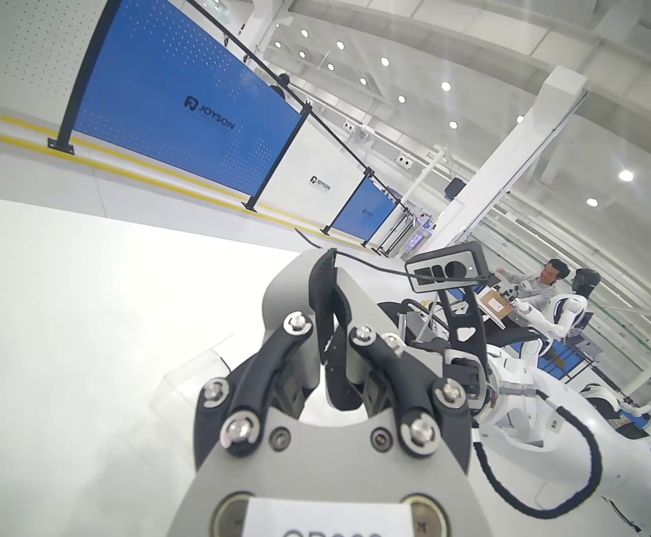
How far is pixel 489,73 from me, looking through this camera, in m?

~3.76 metres

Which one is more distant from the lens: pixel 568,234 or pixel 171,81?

pixel 568,234

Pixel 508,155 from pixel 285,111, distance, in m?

~3.13 metres

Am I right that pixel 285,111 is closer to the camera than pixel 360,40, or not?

yes

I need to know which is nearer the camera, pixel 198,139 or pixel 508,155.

pixel 198,139

